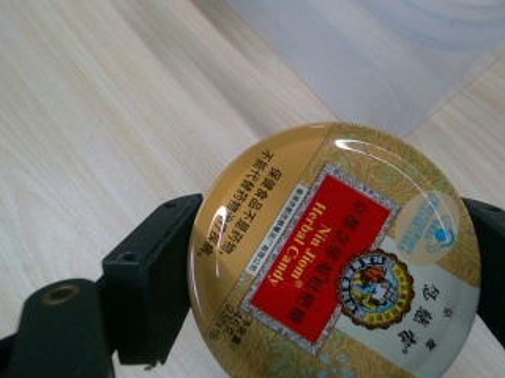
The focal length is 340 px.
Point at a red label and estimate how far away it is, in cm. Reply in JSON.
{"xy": [341, 221], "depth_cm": 7.8}
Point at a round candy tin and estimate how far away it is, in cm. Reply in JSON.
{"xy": [335, 268], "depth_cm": 7.6}
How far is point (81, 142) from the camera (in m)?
0.198
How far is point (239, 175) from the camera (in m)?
0.080
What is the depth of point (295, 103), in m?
0.212
